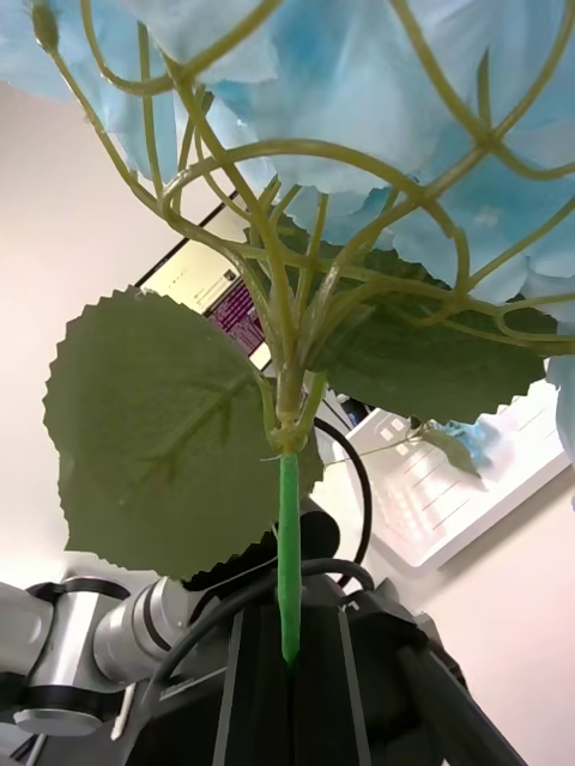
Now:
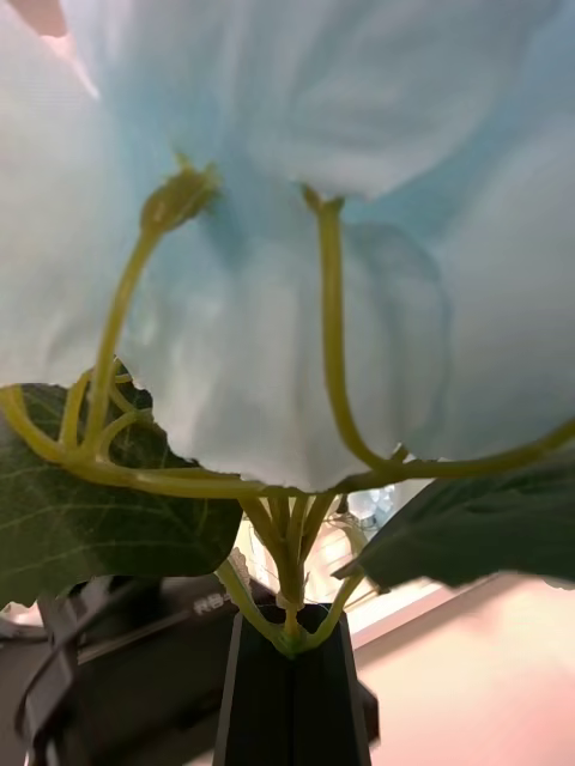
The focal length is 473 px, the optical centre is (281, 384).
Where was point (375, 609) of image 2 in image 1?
[471, 513]
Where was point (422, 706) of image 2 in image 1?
[528, 593]
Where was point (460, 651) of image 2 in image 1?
[559, 536]
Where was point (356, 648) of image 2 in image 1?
[458, 552]
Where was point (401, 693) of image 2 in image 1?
[507, 585]
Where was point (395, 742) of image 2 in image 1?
[508, 629]
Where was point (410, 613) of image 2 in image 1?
[502, 510]
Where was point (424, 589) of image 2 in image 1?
[511, 485]
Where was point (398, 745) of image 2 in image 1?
[510, 631]
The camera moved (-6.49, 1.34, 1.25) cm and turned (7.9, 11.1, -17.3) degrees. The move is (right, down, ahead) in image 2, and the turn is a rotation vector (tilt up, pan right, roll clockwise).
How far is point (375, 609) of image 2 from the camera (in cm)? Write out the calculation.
Match in image 1: (471, 513)
Lens distortion: small
Without the rotation = (471, 513) rotated by (-7.9, -11.1, 17.3) degrees = (324, 616)
Disparity in x = 324 - 375 = -51 px
Pixels from centre = 324 - 281 = 43 px
Depth = (focal length * move right - pixels from centre * move ahead) / disparity = (473 * (-6.49) - 43 * 1.25) / (-51) = (-3069.77 - 53.75) / (-51) = -3123.52 / (-51) = 61.2 cm
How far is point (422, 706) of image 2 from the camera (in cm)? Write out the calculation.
Match in image 1: (528, 593)
Lens distortion: too large to triangulate
Estimated depth: about 47.4 cm
